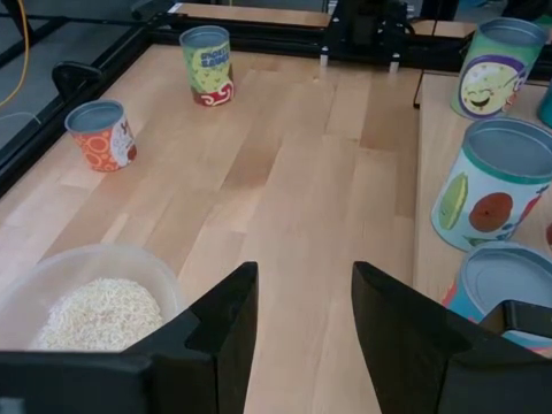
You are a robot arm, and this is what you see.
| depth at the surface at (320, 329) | 12.1 in |
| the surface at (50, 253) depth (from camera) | 14.3 in |
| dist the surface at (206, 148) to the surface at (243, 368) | 15.9 in |
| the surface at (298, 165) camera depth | 17.3 in |
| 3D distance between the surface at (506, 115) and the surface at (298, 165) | 9.3 in |
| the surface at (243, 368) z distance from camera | 3.1 in |
